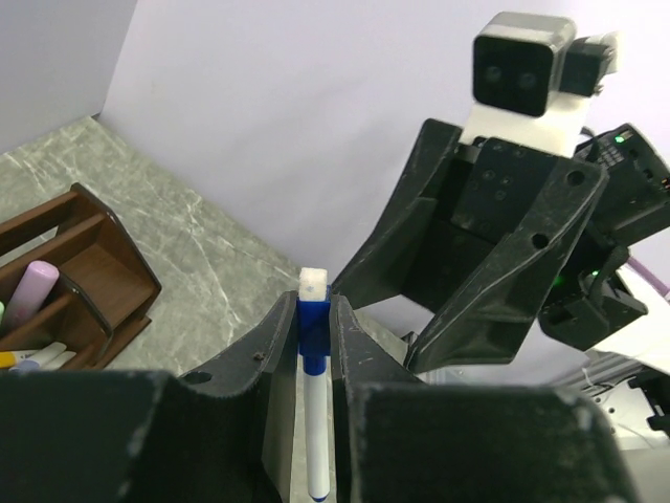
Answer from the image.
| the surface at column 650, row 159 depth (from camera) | 23.3 centimetres |
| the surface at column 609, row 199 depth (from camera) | 24.8 centimetres |
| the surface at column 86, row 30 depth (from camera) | 53.3 centimetres |
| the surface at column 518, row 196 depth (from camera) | 20.6 centimetres |
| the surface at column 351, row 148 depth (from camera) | 64.5 centimetres |
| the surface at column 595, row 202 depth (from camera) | 18.3 centimetres |
